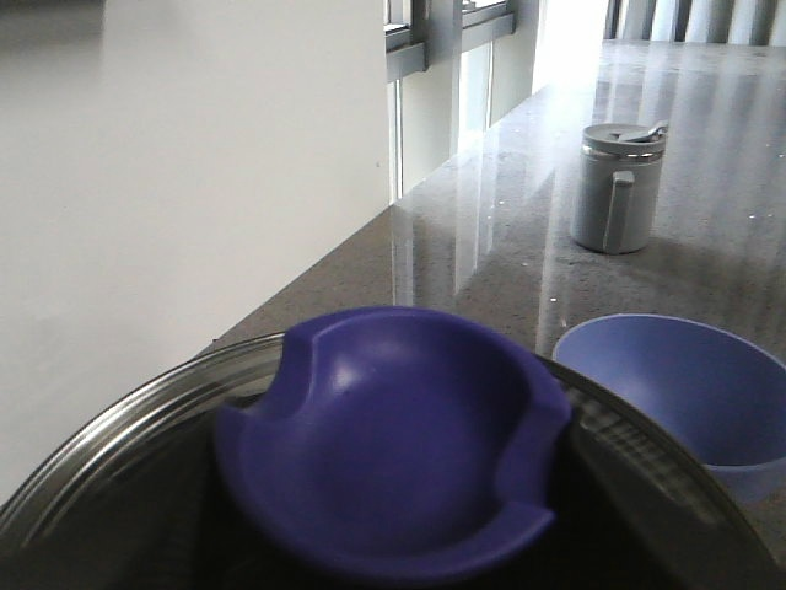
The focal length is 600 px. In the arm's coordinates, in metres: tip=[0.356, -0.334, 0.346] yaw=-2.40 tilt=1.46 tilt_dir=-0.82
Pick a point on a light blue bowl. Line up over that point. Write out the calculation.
Light blue bowl: pixel (688, 382)
Going straight down, the gripper lands at: (391, 442)
Gap right in the picture ≈ 0.196 m
Gap up in the picture ≈ 0.249 m
Picture right, in the arm's axes = (cos(yaw), sin(yaw)) = (cos(-2.40), sin(-2.40)) = (-0.737, -0.675)
Picture up, in the arm's axes = (-sin(yaw), cos(yaw)) = (0.675, -0.737)
Move = gap right × picture right + gap up × picture up = 0.196 × (-0.737, -0.675) + 0.249 × (0.675, -0.737) = (0.024, -0.316) m
New position = tip + move = (0.356, -0.334) + (0.024, -0.316) = (0.380, -0.650) m
Distance to move = √(0.024² + (-0.316)²) = 0.317 m
Lined up before the move (within 0.02 m)? 0.317 ≥ 0.02, so no
